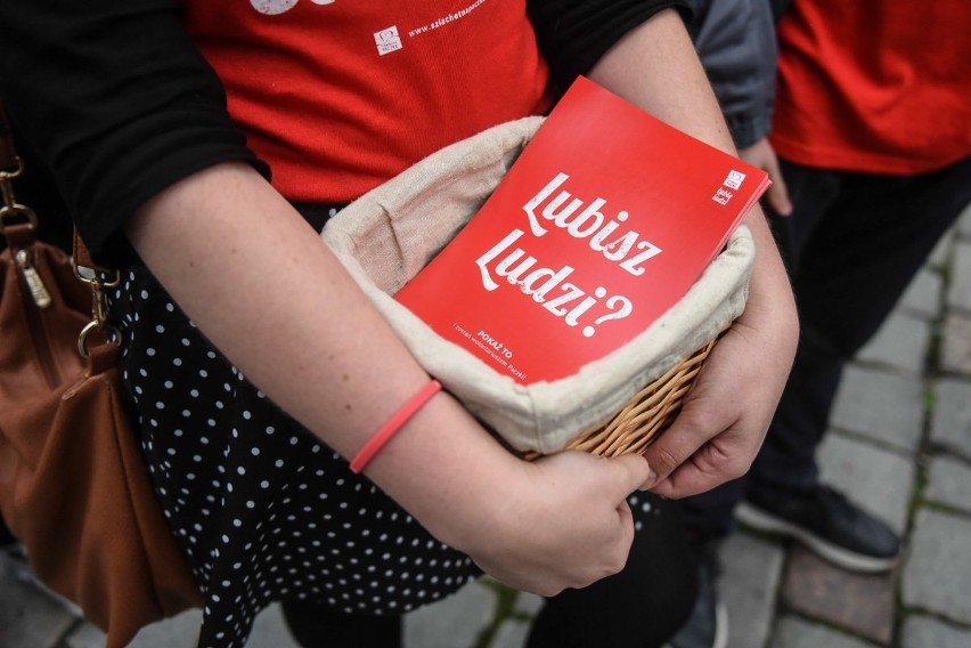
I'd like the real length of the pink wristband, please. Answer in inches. close to 2.7 in
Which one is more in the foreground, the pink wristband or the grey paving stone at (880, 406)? The pink wristband is the nearer one.
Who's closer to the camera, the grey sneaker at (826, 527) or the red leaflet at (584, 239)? The red leaflet is in front.
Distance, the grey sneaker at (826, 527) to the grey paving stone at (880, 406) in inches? About 11.0 in apart.
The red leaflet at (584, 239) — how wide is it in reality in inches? Roughly 5.5 in.
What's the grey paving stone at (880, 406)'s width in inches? I'd estimate 5.0 in.
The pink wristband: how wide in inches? Close to 0.3 in.
